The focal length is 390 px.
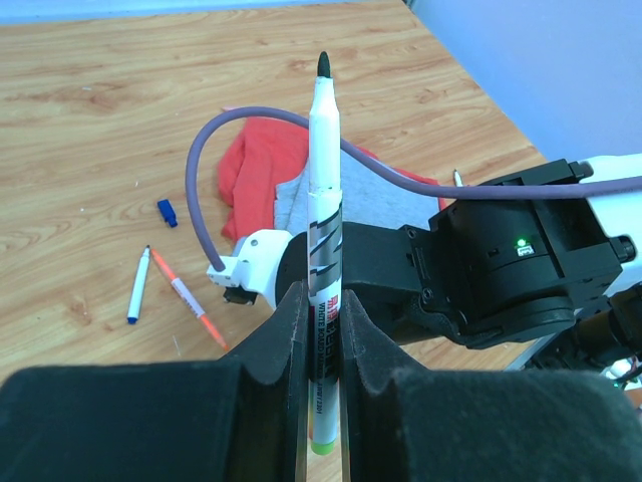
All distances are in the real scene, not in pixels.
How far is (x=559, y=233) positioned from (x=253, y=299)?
0.684 ft

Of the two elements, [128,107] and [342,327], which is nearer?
[342,327]

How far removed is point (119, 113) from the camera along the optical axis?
496 mm

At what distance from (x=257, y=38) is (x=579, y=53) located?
0.560 m

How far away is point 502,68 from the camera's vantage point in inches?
31.16

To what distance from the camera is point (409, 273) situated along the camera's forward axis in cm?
20.5

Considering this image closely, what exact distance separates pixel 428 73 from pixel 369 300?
2.250 ft

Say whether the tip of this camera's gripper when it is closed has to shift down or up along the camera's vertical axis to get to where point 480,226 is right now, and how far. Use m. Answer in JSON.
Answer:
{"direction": "up", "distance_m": 0.028}

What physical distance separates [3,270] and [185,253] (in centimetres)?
16.6

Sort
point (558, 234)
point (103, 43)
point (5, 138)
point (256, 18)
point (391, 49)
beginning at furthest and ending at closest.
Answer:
point (391, 49)
point (256, 18)
point (103, 43)
point (5, 138)
point (558, 234)

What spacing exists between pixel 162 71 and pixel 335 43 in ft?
1.049

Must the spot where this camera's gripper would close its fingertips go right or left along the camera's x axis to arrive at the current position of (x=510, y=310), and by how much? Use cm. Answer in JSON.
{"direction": "right", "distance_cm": 9.1}

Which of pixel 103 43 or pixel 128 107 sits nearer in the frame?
pixel 128 107

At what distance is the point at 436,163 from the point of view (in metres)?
0.634

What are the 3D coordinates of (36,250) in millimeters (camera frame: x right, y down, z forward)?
(-291, 6, 388)

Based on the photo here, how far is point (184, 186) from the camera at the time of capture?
474 mm

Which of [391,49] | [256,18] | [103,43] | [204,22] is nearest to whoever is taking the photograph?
[103,43]

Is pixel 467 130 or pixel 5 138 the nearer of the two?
pixel 5 138

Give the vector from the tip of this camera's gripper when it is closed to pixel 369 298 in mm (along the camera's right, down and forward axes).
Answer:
(22, 9, 47)

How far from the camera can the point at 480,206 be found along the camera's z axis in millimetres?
209

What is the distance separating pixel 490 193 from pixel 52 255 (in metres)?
0.409

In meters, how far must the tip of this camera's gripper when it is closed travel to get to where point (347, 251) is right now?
0.045

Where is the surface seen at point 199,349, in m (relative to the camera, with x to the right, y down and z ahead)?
(-0.128, 0.105, 0.390)

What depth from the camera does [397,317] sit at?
21.7cm

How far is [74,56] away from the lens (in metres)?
0.518

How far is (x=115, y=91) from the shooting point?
0.511 meters

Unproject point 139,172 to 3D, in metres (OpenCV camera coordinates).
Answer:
(-0.224, -0.086, 0.465)
